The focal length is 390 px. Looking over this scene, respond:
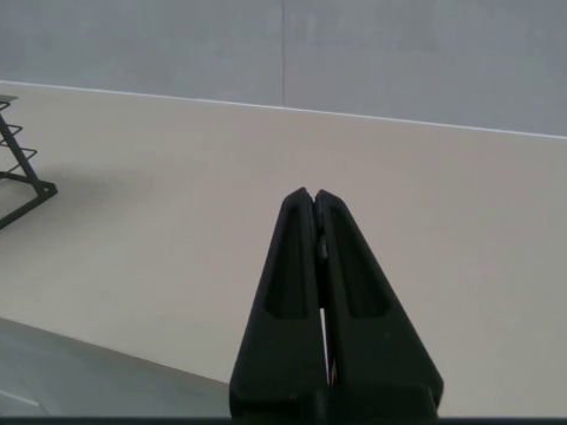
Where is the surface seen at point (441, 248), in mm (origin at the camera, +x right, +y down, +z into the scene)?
(167, 38, 408)

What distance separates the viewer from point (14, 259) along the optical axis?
423mm

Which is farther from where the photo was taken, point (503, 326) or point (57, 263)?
point (57, 263)

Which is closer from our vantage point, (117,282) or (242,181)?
(117,282)

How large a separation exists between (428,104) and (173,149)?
44.1cm

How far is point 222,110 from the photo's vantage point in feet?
2.242

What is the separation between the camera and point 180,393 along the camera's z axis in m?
0.344

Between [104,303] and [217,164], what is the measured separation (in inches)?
9.85

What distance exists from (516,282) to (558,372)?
0.299ft

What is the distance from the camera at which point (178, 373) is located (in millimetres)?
320

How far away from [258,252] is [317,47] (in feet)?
1.418

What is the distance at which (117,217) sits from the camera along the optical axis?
0.469 m

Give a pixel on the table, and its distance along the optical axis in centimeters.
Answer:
(466, 202), 46.4 centimeters

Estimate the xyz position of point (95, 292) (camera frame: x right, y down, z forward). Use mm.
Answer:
(-188, 79, 382)

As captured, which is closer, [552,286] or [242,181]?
[552,286]

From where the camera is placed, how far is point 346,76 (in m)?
0.694

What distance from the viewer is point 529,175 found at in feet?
1.653

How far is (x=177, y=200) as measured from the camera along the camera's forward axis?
490 millimetres
